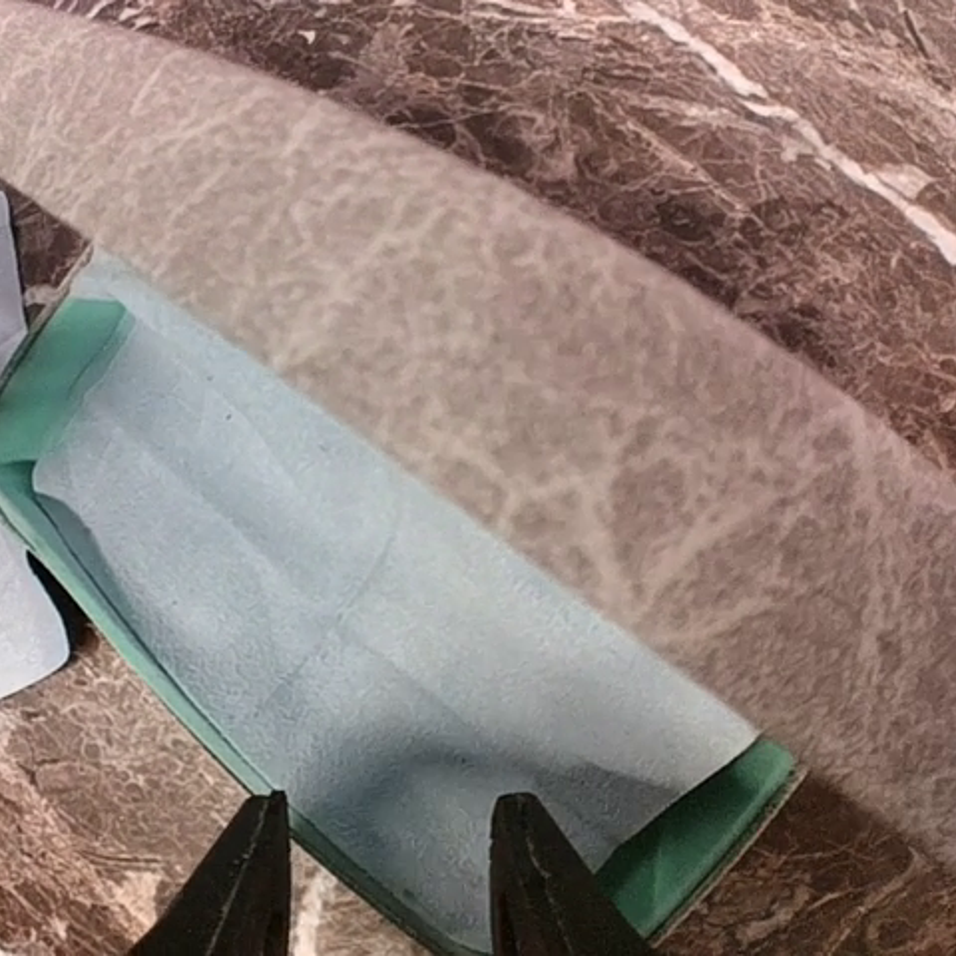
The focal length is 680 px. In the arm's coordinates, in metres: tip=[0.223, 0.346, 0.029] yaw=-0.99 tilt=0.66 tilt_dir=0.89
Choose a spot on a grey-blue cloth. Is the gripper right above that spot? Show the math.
Grey-blue cloth: pixel (403, 676)
Spot straight below the gripper: (405, 806)
Error right in the picture ≈ -0.001 m
Error up in the picture ≈ 0.022 m
Picture right, in the arm's axes = (cos(yaw), sin(yaw)) = (cos(-0.99), sin(-0.99)) = (0.549, -0.836)
Picture up, in the arm's axes = (-sin(yaw), cos(yaw)) = (0.836, 0.549)
Move = error right × picture right + error up × picture up = -0.001 × (0.549, -0.836) + 0.022 × (0.836, 0.549) = (0.018, 0.013) m
Target = tip + move = (0.223, 0.346) + (0.018, 0.013) = (0.241, 0.359) m
Length of the move = √(0.018² + 0.013²) = 0.022 m
Lined up (within 0.02 m)? 0.022 ≥ 0.02, so no
